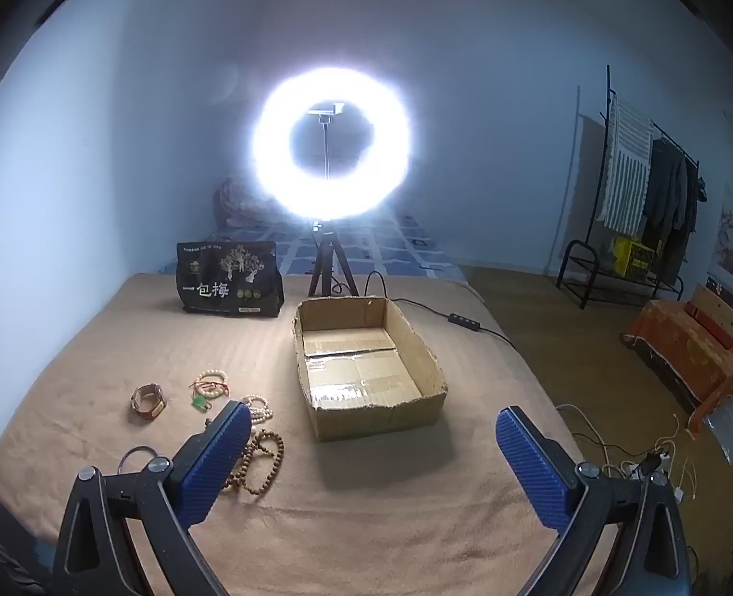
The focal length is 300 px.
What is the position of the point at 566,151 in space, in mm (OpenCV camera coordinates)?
(1460, -1113, 1610)

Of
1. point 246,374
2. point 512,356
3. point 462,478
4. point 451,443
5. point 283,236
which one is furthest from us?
point 283,236

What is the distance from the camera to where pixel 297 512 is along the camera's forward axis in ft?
0.790

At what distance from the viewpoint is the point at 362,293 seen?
0.710 m

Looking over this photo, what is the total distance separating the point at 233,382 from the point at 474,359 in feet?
1.345

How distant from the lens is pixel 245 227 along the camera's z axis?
4.170 feet

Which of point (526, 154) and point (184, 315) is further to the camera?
point (526, 154)

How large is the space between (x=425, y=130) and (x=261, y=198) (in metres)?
1.082

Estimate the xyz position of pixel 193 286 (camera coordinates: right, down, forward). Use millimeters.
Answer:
(-371, -30, 557)

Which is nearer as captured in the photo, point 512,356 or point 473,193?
point 512,356

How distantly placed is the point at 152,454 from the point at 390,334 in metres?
0.437

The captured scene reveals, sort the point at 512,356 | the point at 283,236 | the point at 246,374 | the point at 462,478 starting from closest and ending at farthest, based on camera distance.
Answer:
the point at 462,478
the point at 246,374
the point at 512,356
the point at 283,236

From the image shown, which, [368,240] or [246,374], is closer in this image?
[246,374]

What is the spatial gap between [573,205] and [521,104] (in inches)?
34.36

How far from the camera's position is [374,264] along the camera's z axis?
0.933 metres

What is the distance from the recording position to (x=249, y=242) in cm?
54.1

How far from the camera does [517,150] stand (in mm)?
1635

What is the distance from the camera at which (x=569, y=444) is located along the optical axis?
322mm

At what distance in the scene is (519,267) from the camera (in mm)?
2037

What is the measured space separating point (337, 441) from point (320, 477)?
5.5 cm

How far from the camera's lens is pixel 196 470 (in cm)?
6.3

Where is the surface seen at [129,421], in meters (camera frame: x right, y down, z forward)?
(-0.345, 0.170, 0.296)

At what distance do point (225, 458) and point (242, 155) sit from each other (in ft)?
5.522
